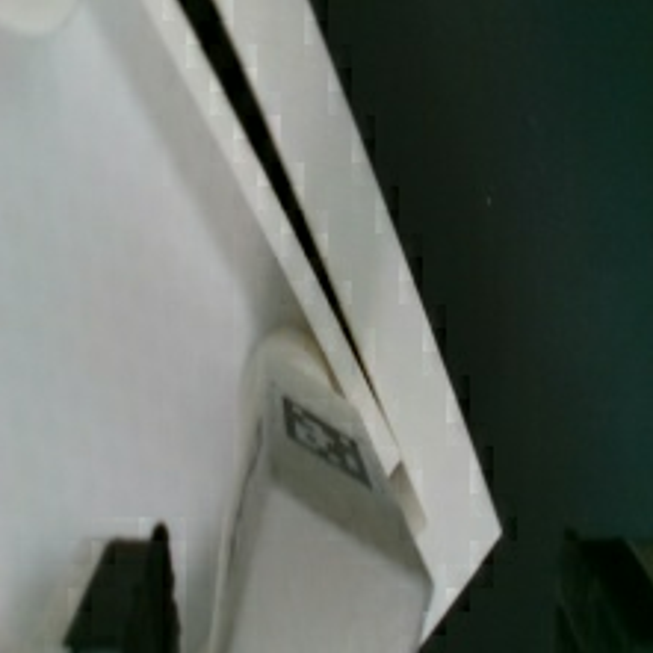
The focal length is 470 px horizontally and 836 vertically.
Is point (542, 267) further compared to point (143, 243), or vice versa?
point (542, 267)

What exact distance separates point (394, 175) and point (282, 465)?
0.102 m

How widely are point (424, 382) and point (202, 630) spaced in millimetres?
97

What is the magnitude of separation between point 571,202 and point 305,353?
11.0 centimetres

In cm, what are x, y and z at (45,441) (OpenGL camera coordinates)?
(-9.3, -2.2, -15.7)

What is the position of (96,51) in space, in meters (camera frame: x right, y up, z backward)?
(-0.071, 0.048, -0.146)

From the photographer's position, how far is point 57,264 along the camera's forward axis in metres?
0.151

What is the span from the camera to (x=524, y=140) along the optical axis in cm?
17.4

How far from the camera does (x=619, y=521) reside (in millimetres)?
202

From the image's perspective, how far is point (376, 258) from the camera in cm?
14.1

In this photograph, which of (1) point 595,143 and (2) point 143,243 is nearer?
(2) point 143,243

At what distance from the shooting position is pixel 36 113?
0.476 feet

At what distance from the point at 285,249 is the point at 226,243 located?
31 mm

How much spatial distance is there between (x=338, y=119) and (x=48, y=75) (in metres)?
0.090

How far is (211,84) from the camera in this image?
0.427 ft

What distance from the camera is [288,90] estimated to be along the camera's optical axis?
0.131 m

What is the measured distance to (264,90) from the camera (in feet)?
0.427

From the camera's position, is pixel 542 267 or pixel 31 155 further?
pixel 542 267

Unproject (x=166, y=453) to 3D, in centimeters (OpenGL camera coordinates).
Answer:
(-5.6, -2.5, -16.4)

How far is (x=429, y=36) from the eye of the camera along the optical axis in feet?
0.537

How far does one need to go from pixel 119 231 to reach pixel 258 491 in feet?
0.330
